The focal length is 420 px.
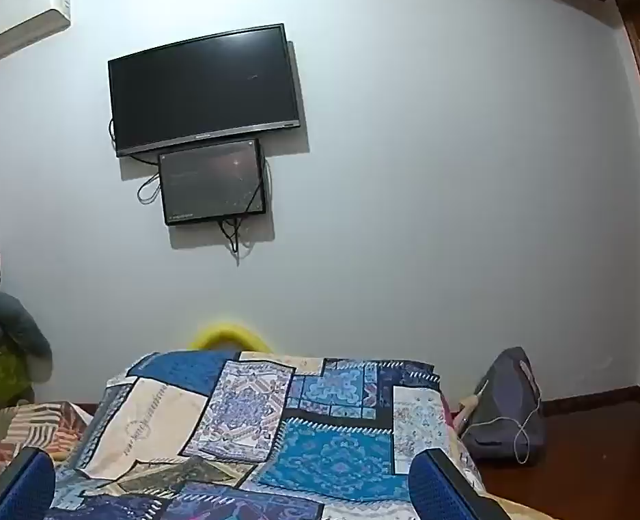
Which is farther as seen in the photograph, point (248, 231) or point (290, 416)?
point (248, 231)

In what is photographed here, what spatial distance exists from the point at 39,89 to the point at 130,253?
0.956 metres

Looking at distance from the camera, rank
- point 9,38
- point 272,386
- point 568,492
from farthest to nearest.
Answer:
point 9,38
point 568,492
point 272,386

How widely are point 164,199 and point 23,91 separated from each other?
993 mm

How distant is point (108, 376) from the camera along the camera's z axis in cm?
166.6

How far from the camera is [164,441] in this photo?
2.368 feet

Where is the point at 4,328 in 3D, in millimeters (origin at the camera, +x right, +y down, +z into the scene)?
(-1340, 249, 1426)

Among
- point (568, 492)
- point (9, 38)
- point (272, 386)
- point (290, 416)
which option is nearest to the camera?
point (290, 416)

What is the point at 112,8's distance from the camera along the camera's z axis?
60.11 inches

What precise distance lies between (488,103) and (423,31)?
1.271 ft

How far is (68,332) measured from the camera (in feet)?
5.381

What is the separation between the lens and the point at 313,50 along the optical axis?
156.7 centimetres

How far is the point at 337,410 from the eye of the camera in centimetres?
83.9

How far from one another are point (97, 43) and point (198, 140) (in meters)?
0.739

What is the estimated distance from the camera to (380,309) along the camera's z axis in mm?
1655

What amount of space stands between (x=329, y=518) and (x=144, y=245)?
4.707ft

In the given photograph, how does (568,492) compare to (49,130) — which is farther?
(49,130)

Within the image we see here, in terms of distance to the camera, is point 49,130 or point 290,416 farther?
point 49,130

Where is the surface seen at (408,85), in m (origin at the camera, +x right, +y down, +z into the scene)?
(0.381, -0.703, 1.582)

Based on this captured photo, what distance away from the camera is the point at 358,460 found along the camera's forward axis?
2.288 ft

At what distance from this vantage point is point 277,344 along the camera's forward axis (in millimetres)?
1664

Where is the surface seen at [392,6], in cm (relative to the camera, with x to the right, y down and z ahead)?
(36.1, -107.9, 155.1)

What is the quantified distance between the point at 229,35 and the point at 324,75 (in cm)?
40.2
